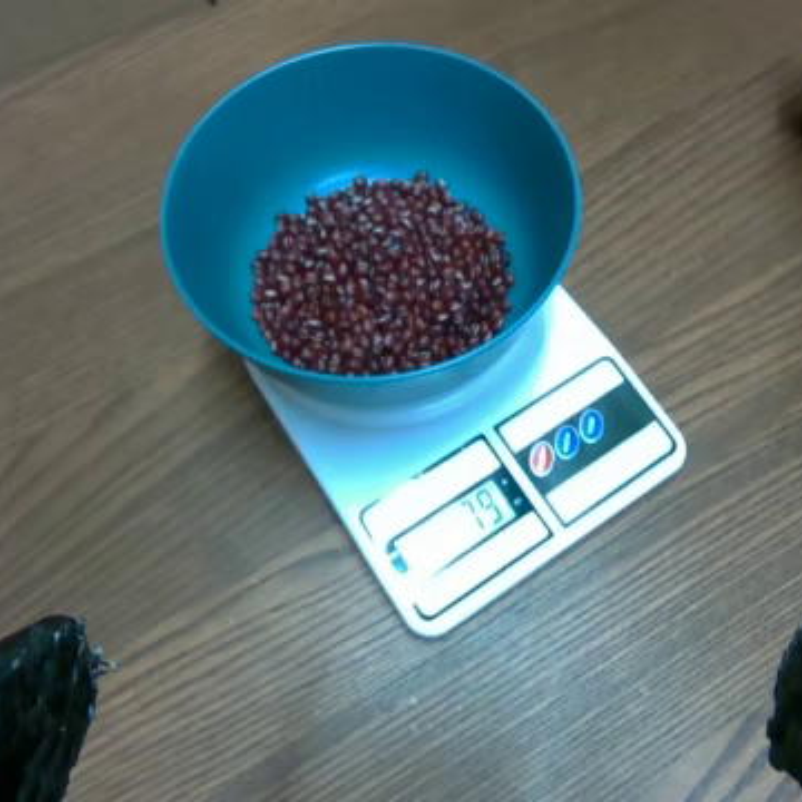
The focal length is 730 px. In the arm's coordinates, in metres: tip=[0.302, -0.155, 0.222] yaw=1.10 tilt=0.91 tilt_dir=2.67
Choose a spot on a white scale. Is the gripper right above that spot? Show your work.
White scale: pixel (471, 480)
Spot straight below the gripper: (445, 724)
Offset right in the image ≈ 0.011 m
Offset up in the image ≈ 0.101 m
Image right, in the arm's axes = (cos(yaw), sin(yaw)) = (cos(1.10), sin(1.10)) = (0.454, 0.891)
Image up, in the arm's axes = (-sin(yaw), cos(yaw)) = (-0.891, 0.454)
Move = offset right * image right + offset up * image up = 0.011 * (0.454, 0.891) + 0.101 * (-0.891, 0.454) = (-0.085, 0.056) m
New position = tip + move = (0.302, -0.155) + (-0.085, 0.056) = (0.217, -0.099) m
Distance to move = sqrt((-0.085)^2 + 0.056^2) = 0.102 m
Lined up (within 0.02 m)? 0.102 >= 0.02, so no
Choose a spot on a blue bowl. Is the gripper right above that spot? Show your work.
Blue bowl: pixel (386, 110)
Spot straight below the gripper: (445, 724)
Offset right in the image ≈ -0.029 m
Offset up in the image ≈ 0.266 m
Image right, in the arm's axes = (cos(yaw), sin(yaw)) = (cos(1.10), sin(1.10)) = (0.454, 0.891)
Image up, in the arm's axes = (-sin(yaw), cos(yaw)) = (-0.891, 0.454)
Move = offset right * image right + offset up * image up = -0.029 * (0.454, 0.891) + 0.266 * (-0.891, 0.454) = (-0.250, 0.095) m
New position = tip + move = (0.302, -0.155) + (-0.250, 0.095) = (0.052, -0.060) m
Distance to move = sqrt((-0.250)^2 + 0.095^2) = 0.267 m
Lined up (within 0.02 m)? 0.267 >= 0.02, so no
